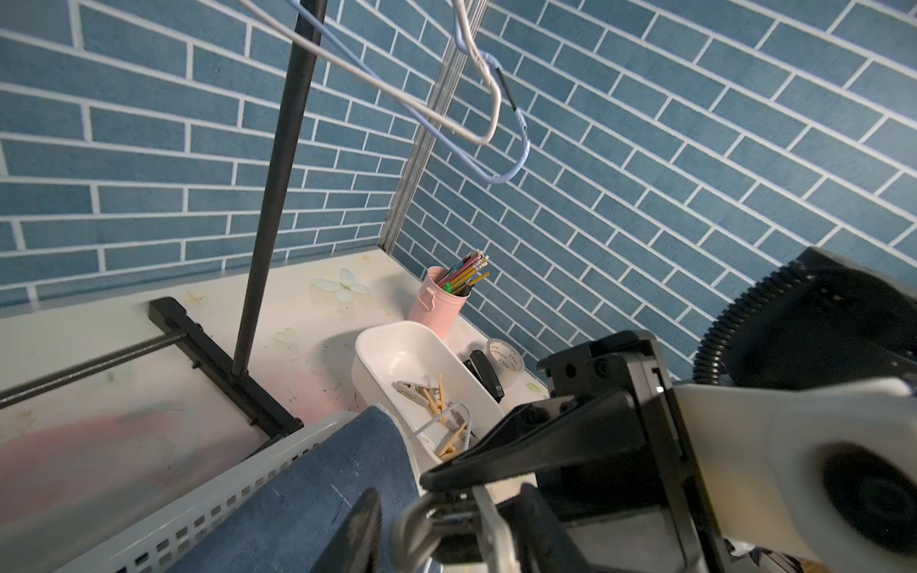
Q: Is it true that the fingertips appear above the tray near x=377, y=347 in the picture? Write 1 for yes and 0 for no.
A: 0
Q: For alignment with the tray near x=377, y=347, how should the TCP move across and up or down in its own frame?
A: left by 11.5 centimeters, down by 20.3 centimeters
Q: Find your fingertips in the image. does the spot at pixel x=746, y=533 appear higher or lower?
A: lower
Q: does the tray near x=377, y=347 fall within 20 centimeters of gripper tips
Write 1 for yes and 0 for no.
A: 0
